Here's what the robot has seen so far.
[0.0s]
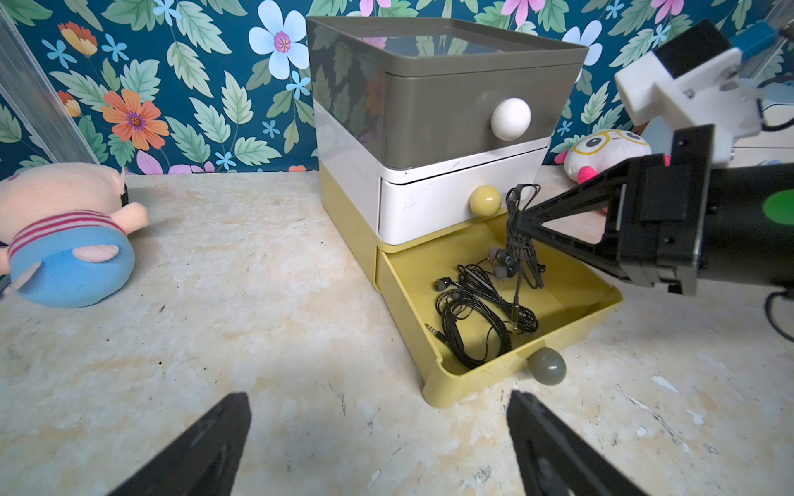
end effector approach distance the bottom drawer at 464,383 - 0.077m
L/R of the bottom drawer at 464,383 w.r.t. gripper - right
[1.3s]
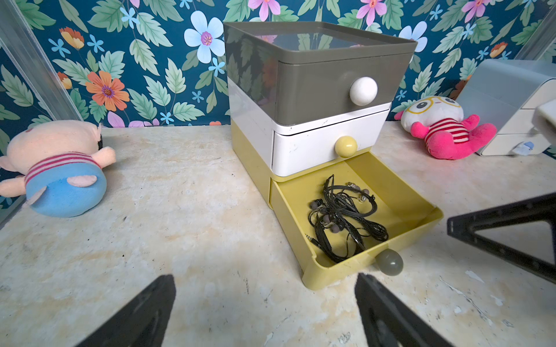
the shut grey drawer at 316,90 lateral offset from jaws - right 0.052m
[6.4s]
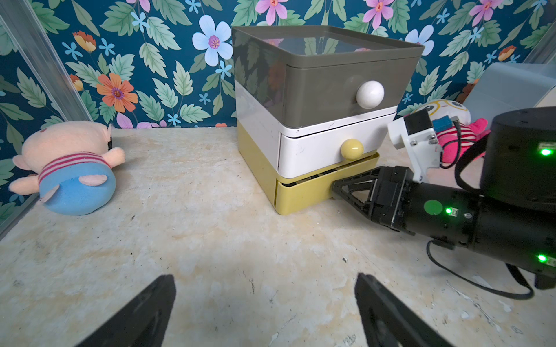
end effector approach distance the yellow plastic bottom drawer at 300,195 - 0.196m
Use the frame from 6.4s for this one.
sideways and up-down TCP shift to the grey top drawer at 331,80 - right 0.068m, then up 0.078m
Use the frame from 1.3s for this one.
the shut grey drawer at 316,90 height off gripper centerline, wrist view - up 0.069m
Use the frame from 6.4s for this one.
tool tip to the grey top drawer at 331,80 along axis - 0.169m
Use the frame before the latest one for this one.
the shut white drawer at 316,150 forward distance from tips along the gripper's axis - 0.189m
